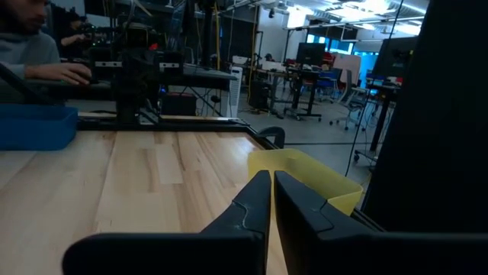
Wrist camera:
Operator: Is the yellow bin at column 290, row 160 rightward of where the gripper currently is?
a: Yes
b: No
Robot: a: Yes
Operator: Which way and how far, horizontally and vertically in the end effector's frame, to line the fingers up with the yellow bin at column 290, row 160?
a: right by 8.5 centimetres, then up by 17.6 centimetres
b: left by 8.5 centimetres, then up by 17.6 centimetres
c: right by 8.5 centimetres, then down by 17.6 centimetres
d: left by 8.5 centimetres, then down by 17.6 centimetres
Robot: c: right by 8.5 centimetres, then down by 17.6 centimetres
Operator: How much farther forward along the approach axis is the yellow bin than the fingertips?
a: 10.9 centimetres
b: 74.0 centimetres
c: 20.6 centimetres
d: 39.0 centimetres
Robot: d: 39.0 centimetres
